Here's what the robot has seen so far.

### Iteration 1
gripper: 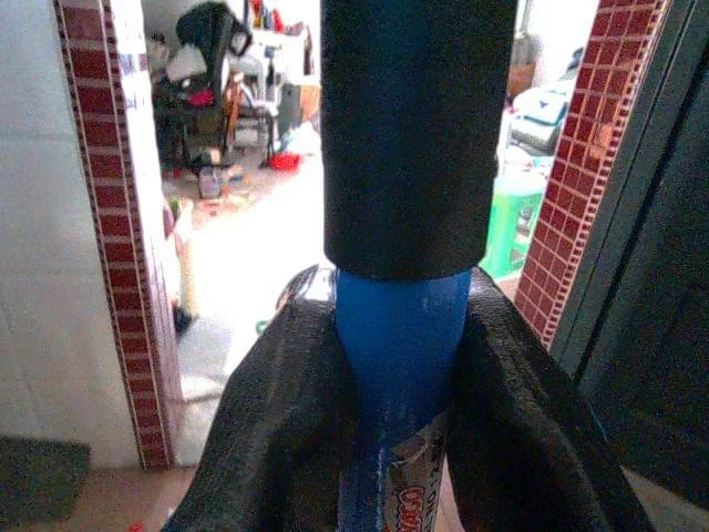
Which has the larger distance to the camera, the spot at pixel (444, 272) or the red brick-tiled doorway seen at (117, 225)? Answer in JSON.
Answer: {"result": "red brick-tiled doorway seen at (117, 225)"}
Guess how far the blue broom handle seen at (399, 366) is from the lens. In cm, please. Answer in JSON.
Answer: {"result_cm": 6.6}

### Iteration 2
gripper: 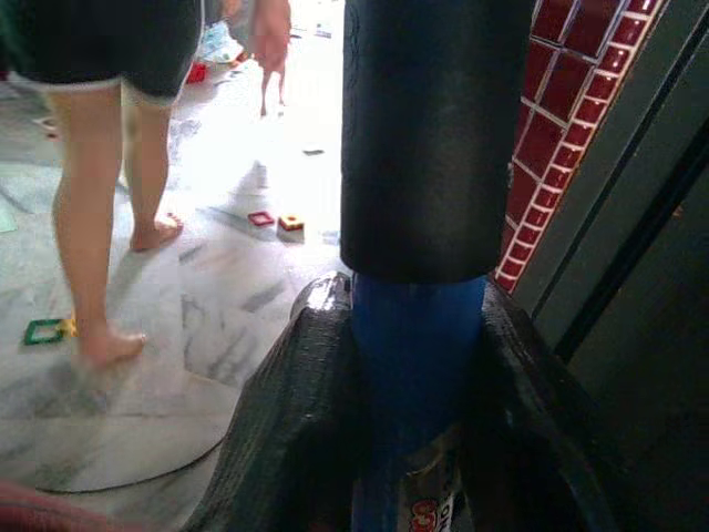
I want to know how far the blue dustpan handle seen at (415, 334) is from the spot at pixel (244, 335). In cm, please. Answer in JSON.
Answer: {"result_cm": 111.3}
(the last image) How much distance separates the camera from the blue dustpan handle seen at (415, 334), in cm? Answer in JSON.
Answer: {"result_cm": 6.4}
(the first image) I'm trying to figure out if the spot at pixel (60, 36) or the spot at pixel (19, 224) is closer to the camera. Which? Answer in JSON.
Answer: {"result": "spot at pixel (60, 36)"}
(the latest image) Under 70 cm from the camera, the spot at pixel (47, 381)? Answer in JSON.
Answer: {"result": false}
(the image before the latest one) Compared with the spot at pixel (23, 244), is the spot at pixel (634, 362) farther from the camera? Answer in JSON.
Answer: {"result": true}
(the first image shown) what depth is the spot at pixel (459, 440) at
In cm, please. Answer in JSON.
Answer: {"result_cm": 7.3}
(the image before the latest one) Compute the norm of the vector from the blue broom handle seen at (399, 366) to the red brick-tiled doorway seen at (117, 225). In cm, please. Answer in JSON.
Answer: {"result_cm": 81.1}
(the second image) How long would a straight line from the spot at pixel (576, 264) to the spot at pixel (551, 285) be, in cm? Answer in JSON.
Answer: {"result_cm": 3.4}
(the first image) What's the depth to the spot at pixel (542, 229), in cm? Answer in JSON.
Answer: {"result_cm": 109.3}
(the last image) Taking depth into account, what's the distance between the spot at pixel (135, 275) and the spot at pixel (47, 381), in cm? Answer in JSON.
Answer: {"result_cm": 36.4}
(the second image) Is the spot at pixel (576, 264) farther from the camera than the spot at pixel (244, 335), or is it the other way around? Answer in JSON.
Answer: {"result": "spot at pixel (244, 335)"}
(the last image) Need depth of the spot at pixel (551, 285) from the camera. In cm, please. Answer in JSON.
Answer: {"result_cm": 47.1}
